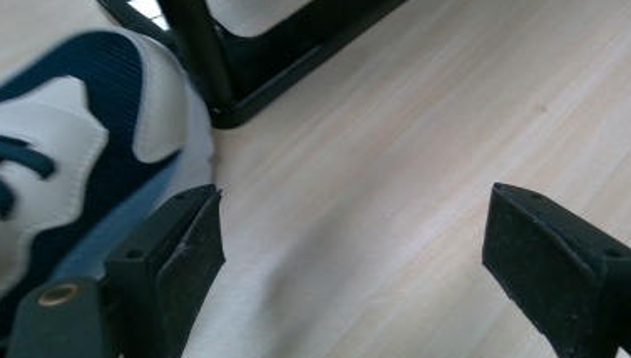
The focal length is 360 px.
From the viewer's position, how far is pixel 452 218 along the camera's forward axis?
0.525 ft

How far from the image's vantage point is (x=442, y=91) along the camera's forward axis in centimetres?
18.5

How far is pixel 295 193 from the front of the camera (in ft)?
0.541

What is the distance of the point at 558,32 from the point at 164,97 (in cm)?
20.6

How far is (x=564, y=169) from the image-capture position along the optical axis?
16.8 cm

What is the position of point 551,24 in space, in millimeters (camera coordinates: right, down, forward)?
(132, -86, 201)

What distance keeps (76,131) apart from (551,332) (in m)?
0.143

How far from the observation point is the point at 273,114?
180 mm

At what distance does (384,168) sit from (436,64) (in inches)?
2.67

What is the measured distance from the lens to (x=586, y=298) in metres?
0.060

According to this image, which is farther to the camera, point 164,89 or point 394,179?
point 394,179

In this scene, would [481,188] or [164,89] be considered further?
[481,188]

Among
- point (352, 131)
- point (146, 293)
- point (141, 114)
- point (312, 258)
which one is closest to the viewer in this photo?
point (146, 293)

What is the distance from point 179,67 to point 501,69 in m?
0.159

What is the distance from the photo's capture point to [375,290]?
0.149 m

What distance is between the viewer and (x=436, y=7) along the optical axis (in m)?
0.206

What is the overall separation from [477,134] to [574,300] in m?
0.125

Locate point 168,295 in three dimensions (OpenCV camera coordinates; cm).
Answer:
(-2.6, 2.1, 6.4)

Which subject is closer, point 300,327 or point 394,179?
point 300,327

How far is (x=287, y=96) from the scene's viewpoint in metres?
0.184

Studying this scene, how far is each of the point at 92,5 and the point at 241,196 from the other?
5.82 inches

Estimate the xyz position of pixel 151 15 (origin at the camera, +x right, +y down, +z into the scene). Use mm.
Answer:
(-86, -85, 190)

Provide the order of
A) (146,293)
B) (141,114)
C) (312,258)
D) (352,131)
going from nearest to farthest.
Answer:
1. (146,293)
2. (141,114)
3. (312,258)
4. (352,131)
